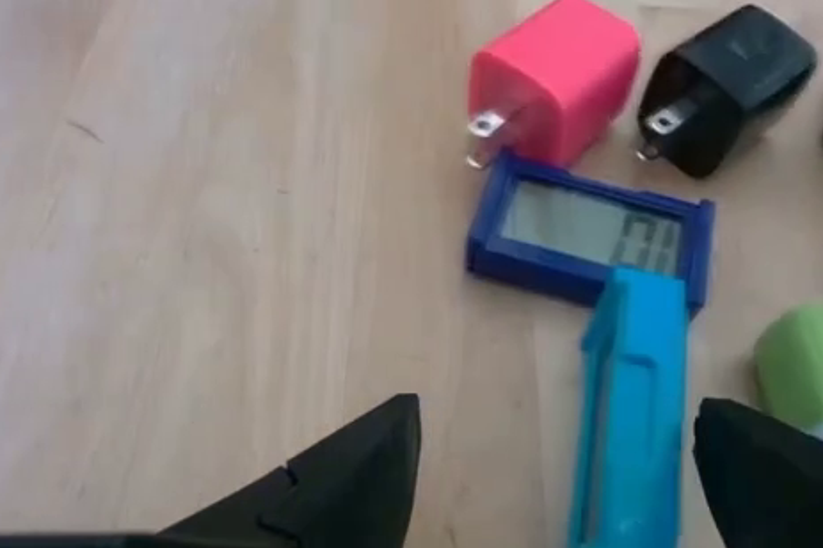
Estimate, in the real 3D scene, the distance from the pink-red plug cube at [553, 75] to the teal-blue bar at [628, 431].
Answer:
0.094 m.
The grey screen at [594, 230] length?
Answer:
0.046 m.
